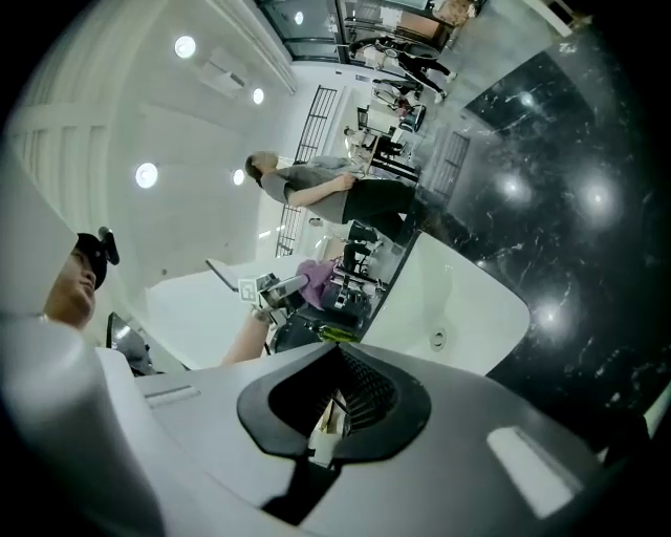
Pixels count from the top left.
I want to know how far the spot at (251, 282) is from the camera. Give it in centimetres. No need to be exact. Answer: 37 cm.
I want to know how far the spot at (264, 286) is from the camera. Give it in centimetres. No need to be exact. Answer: 37 cm.
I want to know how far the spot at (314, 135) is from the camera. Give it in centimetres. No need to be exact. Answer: 475 cm.
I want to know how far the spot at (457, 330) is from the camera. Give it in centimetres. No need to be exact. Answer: 29 cm.
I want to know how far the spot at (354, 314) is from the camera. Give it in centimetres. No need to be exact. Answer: 197 cm.
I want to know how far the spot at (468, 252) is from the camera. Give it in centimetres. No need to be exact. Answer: 16 cm.
